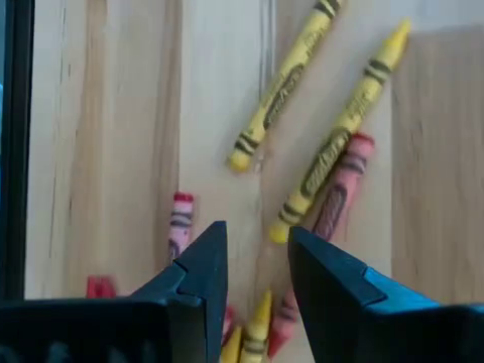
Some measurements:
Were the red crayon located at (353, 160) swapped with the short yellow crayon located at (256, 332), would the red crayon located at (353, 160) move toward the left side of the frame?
Yes
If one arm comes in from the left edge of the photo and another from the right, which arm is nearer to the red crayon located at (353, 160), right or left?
Right
